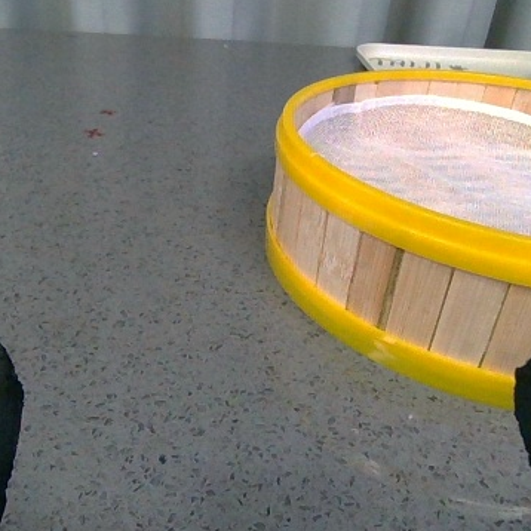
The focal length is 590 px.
Q: How far forward is the steamer basket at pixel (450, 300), measured from the fingertips along where the gripper points? A rough figure will do. Reply in plain English.
A: Approximately 92 millimeters.
Q: Would the tool's pointing direction hit within 50 millimeters of the steamer basket?
A: No.
